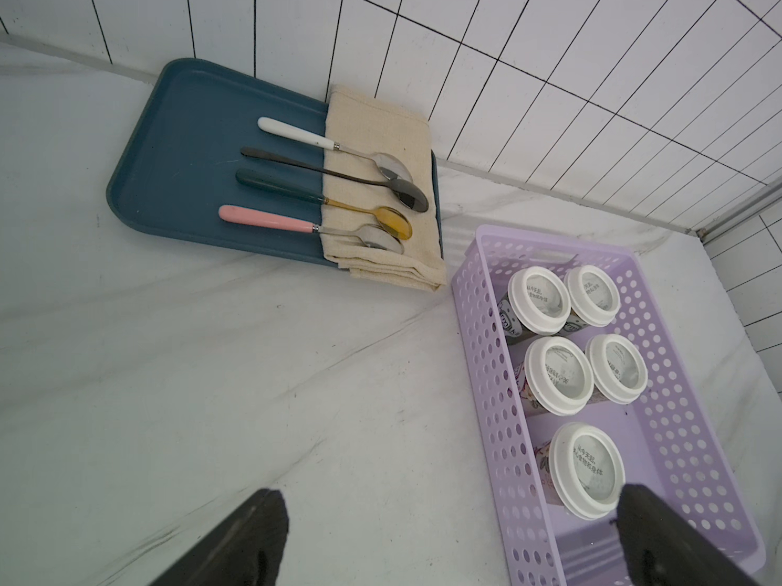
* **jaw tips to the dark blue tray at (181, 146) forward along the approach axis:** 31.5 cm
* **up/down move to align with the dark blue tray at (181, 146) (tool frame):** 5.7 cm up
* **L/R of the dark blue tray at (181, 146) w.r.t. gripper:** Left
